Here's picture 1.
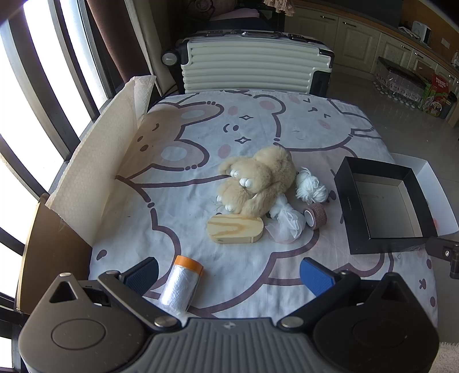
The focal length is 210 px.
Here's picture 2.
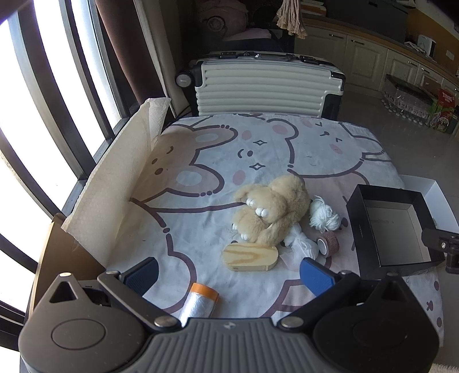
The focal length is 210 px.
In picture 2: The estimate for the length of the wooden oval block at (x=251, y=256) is 9 centimeters.
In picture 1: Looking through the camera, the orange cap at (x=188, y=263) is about 31 centimeters away.
